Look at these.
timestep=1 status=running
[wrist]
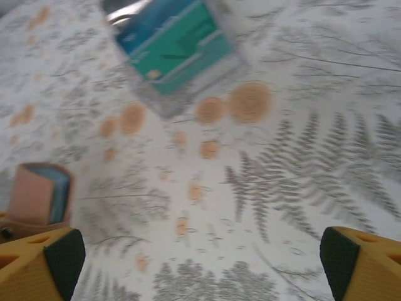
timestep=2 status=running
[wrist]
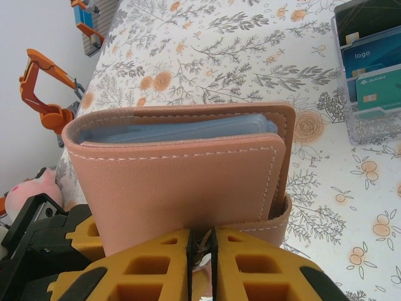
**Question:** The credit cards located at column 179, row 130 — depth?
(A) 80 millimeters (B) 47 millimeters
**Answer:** (A)

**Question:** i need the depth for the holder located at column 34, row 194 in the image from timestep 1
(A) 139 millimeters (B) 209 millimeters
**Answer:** (B)

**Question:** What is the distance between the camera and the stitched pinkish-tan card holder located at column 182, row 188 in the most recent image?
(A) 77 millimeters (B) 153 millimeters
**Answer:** (A)

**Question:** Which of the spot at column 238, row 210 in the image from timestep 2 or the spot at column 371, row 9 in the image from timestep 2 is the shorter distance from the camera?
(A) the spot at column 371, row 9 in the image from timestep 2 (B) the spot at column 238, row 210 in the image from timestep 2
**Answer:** (B)

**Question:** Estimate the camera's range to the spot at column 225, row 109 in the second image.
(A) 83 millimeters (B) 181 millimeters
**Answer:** (A)

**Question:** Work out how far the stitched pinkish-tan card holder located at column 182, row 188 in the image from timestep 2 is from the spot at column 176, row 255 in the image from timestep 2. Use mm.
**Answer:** 19 millimeters.

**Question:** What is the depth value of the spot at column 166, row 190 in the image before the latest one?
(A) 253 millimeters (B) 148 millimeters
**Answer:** (A)

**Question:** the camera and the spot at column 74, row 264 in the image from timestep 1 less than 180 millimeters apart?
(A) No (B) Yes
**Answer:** (B)

